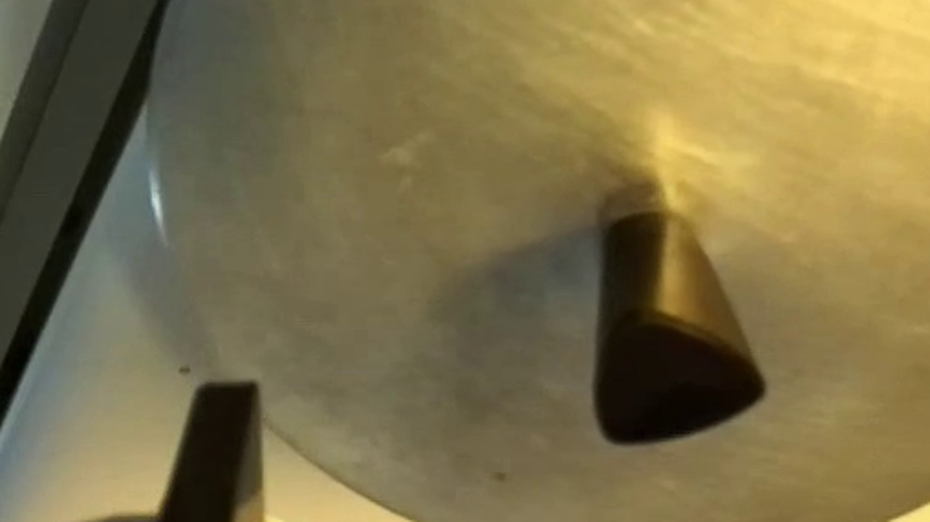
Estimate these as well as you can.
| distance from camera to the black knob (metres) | 0.17 |
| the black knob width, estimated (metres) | 0.02 |
